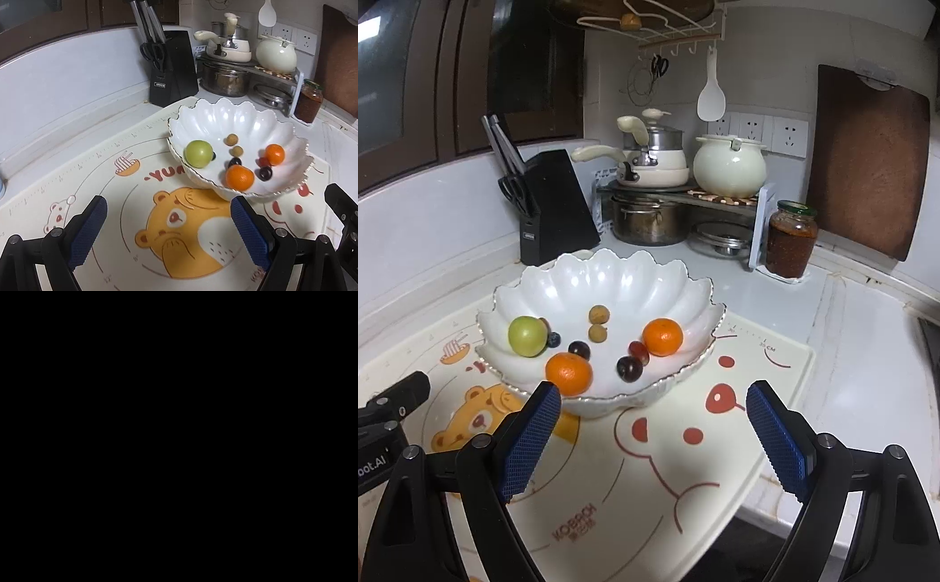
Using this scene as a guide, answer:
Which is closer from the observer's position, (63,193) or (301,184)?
(301,184)

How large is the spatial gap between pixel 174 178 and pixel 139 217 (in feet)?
0.319

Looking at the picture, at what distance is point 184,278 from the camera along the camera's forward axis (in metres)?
0.166

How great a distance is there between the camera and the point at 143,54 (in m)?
0.431

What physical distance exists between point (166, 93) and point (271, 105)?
1.325ft

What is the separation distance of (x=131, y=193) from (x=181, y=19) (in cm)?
70.7

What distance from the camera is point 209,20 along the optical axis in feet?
1.988

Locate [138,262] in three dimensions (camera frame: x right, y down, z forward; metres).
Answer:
(-0.050, 0.153, 0.181)

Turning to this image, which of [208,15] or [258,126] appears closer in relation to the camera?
[258,126]

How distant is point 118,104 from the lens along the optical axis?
0.479 m

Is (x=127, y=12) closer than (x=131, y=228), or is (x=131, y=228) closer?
(x=131, y=228)

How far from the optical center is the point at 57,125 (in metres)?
0.354

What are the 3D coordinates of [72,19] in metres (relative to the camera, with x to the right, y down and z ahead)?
(-0.281, -0.349, 0.302)

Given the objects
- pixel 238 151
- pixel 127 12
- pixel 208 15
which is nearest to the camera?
pixel 238 151

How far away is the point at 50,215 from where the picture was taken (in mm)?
216

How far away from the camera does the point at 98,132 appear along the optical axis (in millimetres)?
409

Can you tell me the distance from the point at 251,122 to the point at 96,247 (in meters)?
0.414

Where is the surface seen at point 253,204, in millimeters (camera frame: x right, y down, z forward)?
(128, 98, 257)

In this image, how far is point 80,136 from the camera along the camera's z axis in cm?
39.5

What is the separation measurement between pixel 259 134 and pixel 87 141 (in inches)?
16.69

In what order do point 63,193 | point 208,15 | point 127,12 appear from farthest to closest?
1. point 208,15
2. point 127,12
3. point 63,193

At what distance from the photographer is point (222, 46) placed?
1.686 feet

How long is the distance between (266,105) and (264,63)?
162 millimetres
